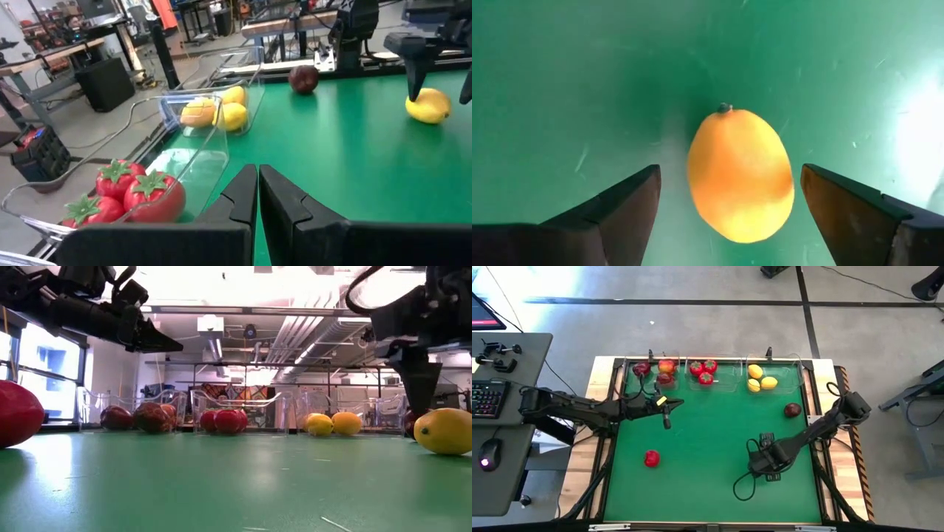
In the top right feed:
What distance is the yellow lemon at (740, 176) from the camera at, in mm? 105 mm
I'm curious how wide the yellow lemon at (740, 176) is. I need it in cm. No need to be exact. 5 cm
